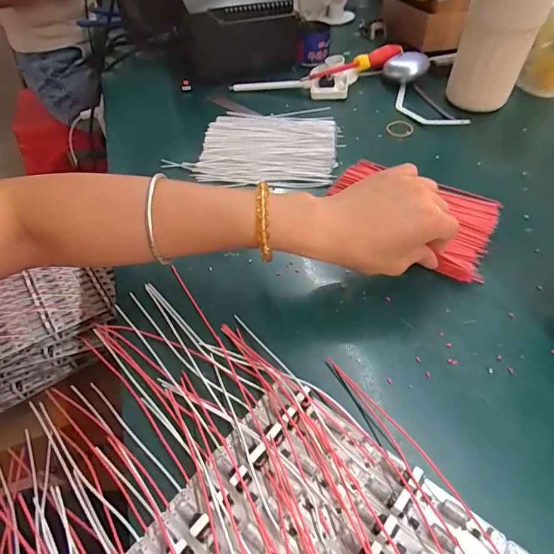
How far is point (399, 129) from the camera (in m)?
0.465
